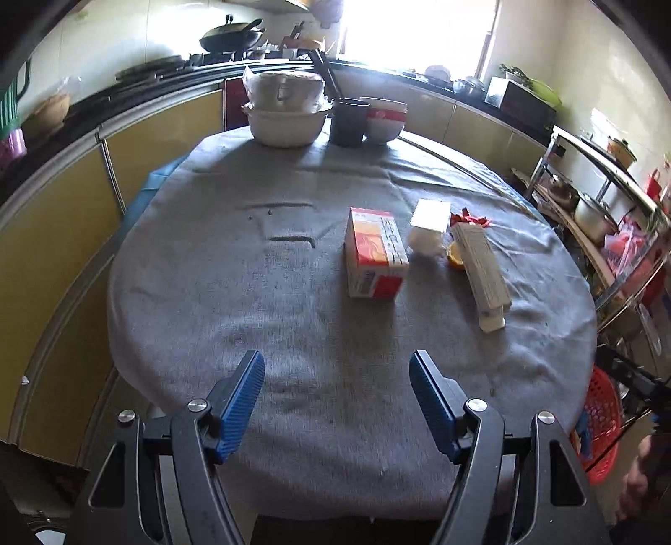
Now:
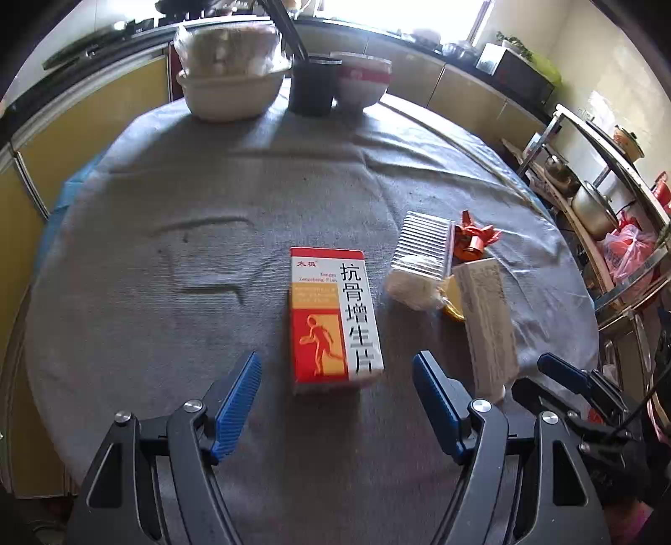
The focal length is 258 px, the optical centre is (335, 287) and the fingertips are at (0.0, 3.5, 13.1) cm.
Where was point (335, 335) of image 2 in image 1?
[379, 246]
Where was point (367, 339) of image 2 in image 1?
[398, 250]
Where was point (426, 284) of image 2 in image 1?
[435, 239]
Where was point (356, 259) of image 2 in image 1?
[388, 216]
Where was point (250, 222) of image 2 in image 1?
[314, 207]
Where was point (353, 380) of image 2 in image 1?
[391, 268]
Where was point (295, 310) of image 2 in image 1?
[355, 232]
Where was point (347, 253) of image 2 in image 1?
[383, 213]
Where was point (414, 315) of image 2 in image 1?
[428, 263]
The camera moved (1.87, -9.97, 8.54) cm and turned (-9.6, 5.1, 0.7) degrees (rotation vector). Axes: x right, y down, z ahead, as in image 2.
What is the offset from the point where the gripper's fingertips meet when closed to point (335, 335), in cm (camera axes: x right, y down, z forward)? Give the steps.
In image 1: (379, 246)
Lens distortion: small
Corrected for the turn = (379, 246) rotated by (9.6, -5.1, -0.7) degrees = (356, 200)
Shift in y = 200 − 335 = -135 px
Pixels from centre = 200 − 287 = -87 px
Depth = (focal length × move down − pixels from centre × move ahead) / shift = (258 × (-9.97) − (-87) × 8.54) / (-135) = (-2572.26 − (-742.98)) / (-135) = -1829.28 / (-135) = 13.6 cm
Right of the camera = (x − centre x) × depth / focal length = (335 − 335) × 13.6 / 258 = 0.0 cm
Down from the camera = (y − centre y) × depth / focal length = (335 − 287) × 13.6 / 258 = 2.5 cm
Offset = (right, down, depth) − fingertips = (0.0, 2.5, 13.6) − (0.0, 3.5, 13.1) = (0.0, -1.0, 0.5) cm
If I closed now, would that point be between the fingertips? maybe
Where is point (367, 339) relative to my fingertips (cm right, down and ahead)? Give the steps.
In image 1: (398, 250)
Lens distortion: small
Corrected for the turn = (398, 250) rotated by (9.6, -5.1, -0.7) degrees = (375, 205)
Shift in y = 205 − 339 = -134 px
Pixels from centre = 205 − 287 = -82 px
Depth = (focal length × move down − pixels from centre × move ahead) / shift = (258 × (-9.97) − (-82) × 8.54) / (-134) = (-2572.26 − (-700.28)) / (-134) = -1871.98 / (-134) = 14.0 cm
Right of the camera = (x − centre x) × depth / focal length = (367 − 335) × 14.0 / 258 = 1.7 cm
Down from the camera = (y − centre y) × depth / focal length = (339 − 287) × 14.0 / 258 = 2.8 cm
Offset = (right, down, depth) − fingertips = (1.7, 2.8, 14.0) − (0.0, 3.5, 13.1) = (1.7, -0.7, 0.9) cm
If I closed now, would that point be between the fingertips? maybe
